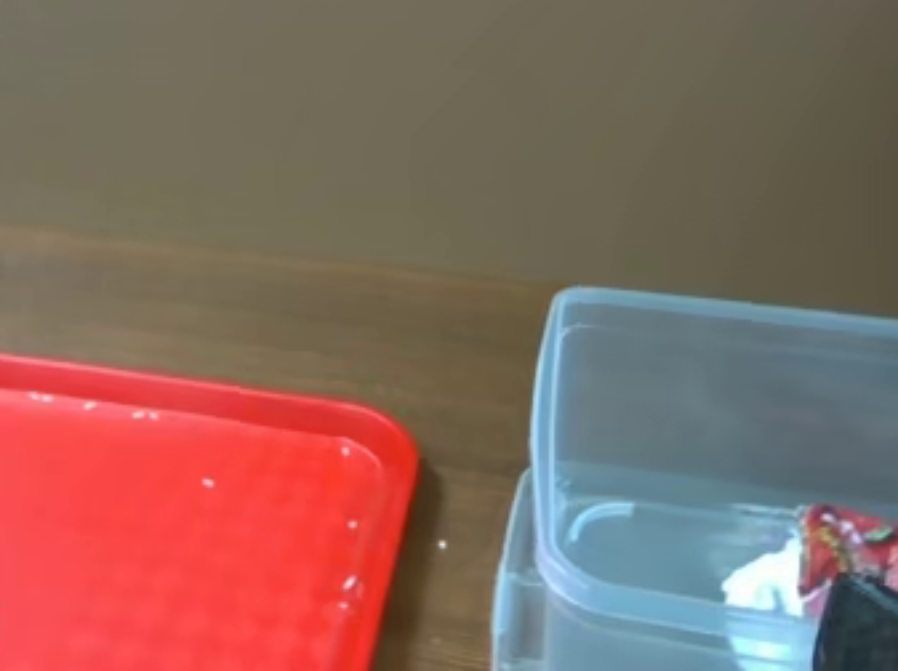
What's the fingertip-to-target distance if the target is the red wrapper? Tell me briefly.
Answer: The red wrapper sits 31.3 cm from the gripper's fingertips.
